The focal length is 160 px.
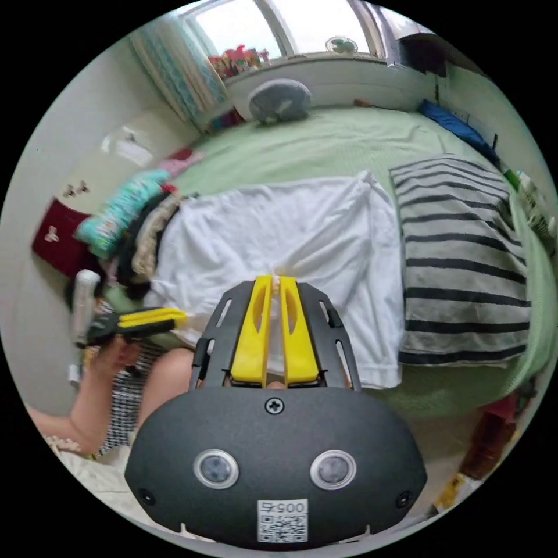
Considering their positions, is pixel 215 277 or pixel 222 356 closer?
pixel 222 356

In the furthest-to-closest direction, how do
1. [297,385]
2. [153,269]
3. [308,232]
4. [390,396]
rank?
[153,269], [308,232], [390,396], [297,385]

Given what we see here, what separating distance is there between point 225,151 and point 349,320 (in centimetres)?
95.7

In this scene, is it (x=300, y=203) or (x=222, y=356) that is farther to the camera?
(x=300, y=203)

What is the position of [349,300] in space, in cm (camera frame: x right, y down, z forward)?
(9.7, 2.6, 21.3)

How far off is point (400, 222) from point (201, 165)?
3.178 feet

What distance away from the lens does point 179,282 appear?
1.084 ft

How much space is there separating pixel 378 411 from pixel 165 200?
64.3 centimetres

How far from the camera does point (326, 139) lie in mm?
440

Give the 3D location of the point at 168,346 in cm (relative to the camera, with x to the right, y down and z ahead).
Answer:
(-27.1, 15.6, 32.1)

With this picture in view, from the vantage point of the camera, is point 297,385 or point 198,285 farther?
point 198,285

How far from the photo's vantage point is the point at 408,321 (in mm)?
143

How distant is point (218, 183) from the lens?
0.481 m

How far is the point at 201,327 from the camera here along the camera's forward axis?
0.273m

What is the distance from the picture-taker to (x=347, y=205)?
262 mm

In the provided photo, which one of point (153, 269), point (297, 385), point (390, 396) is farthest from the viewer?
point (153, 269)

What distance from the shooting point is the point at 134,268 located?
0.334 m

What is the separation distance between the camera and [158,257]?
377 mm

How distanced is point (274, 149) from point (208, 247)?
0.477 meters

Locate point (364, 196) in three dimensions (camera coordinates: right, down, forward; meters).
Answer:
(0.164, -0.166, 0.267)

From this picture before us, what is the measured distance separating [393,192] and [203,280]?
0.430m

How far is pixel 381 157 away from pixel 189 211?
56.2 centimetres

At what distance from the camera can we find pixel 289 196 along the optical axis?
0.334 meters
